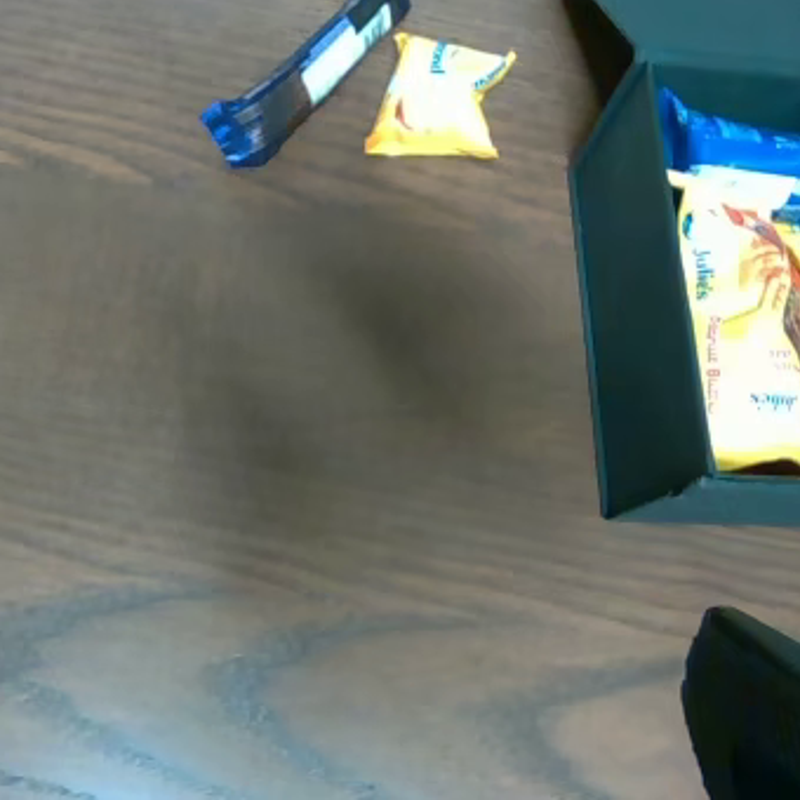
<question>From which side should air be blown at the dark blue snack packet near (248, 121) to move it toward the photo's middle, left or right?</question>
<answer>left</answer>
<question>If the arm slides the dark blue snack packet near (248, 121) to the left in the image, does that move it toward or away from the yellow cheese packet near (431, 121)?</question>
<answer>away from</answer>
